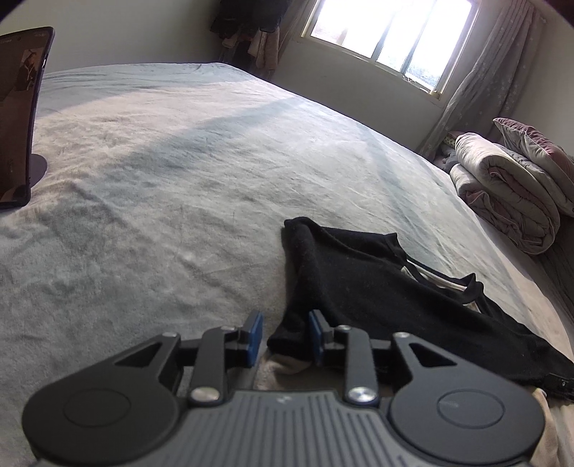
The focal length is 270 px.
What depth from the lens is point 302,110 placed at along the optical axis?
2.924 feet

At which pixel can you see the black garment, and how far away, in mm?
(377,283), 225 mm

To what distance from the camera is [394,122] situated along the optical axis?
6.864 feet

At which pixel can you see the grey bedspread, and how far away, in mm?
(161, 161), 272 mm

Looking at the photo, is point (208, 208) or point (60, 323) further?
point (208, 208)

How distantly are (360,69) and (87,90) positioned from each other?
231.1cm

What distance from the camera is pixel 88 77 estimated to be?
19.57 inches

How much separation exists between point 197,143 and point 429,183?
74.3 cm

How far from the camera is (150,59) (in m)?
1.412

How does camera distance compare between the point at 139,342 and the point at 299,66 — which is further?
the point at 299,66

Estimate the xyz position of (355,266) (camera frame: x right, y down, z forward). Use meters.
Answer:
(0.065, 0.013, 0.235)

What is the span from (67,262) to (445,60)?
2.943 metres

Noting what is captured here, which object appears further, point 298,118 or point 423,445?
point 298,118

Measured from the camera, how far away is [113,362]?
69mm

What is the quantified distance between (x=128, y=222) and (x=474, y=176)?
1.157 m

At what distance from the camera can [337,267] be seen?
22.5cm

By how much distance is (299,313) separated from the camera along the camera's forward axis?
0.171m

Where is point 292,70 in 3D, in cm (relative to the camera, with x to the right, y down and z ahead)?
(9.1, -171.0, 210.6)

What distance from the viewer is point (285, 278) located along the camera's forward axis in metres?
0.206
